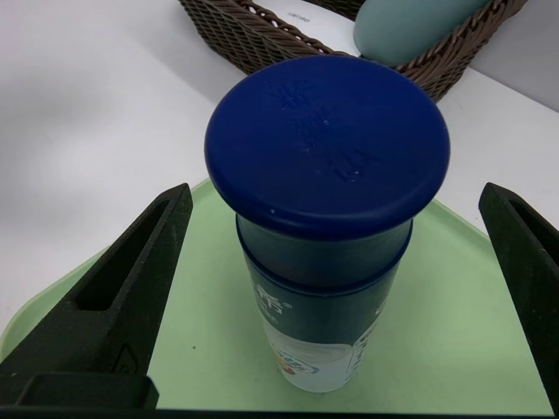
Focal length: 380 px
Prompt: Which of the two, point (457, 397) or point (483, 141), is further from the camera?
A) point (457, 397)
B) point (483, 141)
Response: B

Prompt: Tell me by how much point (210, 90) is farther from the camera than point (411, 205).
A) 29 cm
B) 60 cm
Response: A

Prompt: Give the depth of point (477, 172) relative to the camera.
A) 58 cm
B) 117 cm
C) 29 cm
D) 14 cm
Response: C

Prompt: does the camera sit more than 3.1 cm from point (336, 185)
A) No
B) Yes
Response: B

